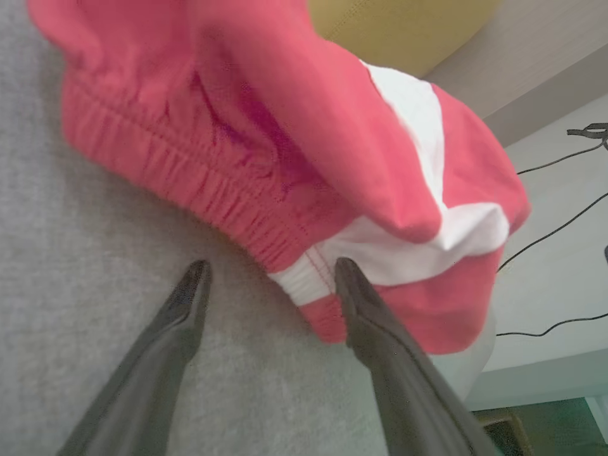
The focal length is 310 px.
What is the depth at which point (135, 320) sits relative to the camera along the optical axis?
0.09 meters

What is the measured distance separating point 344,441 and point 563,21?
83.8 cm

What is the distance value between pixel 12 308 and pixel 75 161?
47 mm

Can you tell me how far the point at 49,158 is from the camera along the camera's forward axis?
0.08 meters

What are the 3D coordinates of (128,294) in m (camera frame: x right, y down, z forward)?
(-0.054, 0.021, 0.089)

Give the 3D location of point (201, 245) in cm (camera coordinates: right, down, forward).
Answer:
(-3.9, 0.7, 11.6)

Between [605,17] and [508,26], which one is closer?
[605,17]

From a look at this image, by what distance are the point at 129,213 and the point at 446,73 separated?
32.23 inches

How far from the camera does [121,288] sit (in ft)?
0.29

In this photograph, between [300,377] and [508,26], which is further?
[508,26]

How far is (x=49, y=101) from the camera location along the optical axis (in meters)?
0.09

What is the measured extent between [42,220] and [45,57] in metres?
0.06

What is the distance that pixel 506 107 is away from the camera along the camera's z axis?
68.5cm

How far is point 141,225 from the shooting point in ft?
0.33

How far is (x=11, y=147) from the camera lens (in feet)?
0.25

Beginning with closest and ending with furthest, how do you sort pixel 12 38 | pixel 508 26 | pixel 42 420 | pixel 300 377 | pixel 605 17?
1. pixel 42 420
2. pixel 12 38
3. pixel 300 377
4. pixel 605 17
5. pixel 508 26

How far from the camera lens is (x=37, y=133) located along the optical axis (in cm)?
8.3

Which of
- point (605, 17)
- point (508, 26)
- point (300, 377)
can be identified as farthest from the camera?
point (508, 26)

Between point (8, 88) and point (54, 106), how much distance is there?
0.48 inches

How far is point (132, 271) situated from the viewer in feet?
0.30

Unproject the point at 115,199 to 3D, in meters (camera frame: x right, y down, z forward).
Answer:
(-0.061, -0.010, 0.095)

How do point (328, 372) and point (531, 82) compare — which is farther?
point (531, 82)

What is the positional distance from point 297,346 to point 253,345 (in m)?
0.03
